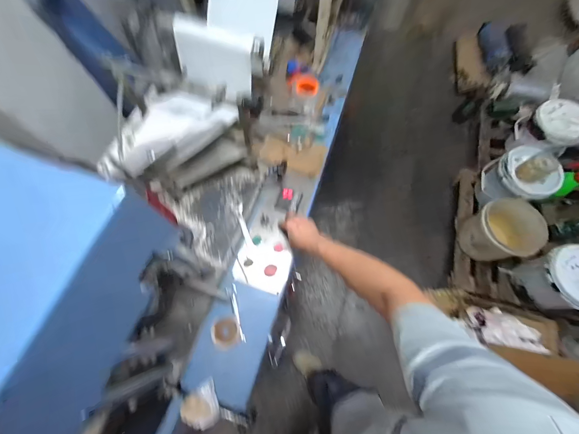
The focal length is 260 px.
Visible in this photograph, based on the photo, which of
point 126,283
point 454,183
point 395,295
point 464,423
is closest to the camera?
point 464,423

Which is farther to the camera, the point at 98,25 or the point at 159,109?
the point at 98,25

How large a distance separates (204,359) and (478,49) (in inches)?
103.83

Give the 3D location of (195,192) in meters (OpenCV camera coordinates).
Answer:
(-0.291, -0.076, 0.788)

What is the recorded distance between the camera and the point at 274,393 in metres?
1.238

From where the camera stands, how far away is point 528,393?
0.204m

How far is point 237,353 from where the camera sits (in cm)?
63.4

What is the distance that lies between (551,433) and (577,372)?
1.647 m

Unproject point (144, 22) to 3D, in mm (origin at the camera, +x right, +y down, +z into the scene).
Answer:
(-384, -514, 677)

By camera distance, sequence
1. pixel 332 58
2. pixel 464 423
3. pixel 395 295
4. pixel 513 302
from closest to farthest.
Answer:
pixel 464 423
pixel 395 295
pixel 332 58
pixel 513 302

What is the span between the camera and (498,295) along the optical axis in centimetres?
135.4

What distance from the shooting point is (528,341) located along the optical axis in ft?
3.794

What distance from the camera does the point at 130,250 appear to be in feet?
1.039

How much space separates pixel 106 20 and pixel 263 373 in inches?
77.13

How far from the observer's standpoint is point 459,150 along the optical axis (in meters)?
1.582

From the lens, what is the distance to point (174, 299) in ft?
2.076

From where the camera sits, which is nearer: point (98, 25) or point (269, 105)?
point (269, 105)

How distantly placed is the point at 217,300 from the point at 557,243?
1.660 m

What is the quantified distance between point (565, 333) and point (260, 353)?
67.46 inches

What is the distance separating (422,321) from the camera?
350 mm

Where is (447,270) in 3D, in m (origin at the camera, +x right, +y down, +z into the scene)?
(0.865, 0.291, 1.404)

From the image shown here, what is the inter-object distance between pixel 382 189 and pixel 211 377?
1.365 meters

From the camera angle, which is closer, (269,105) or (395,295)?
(395,295)
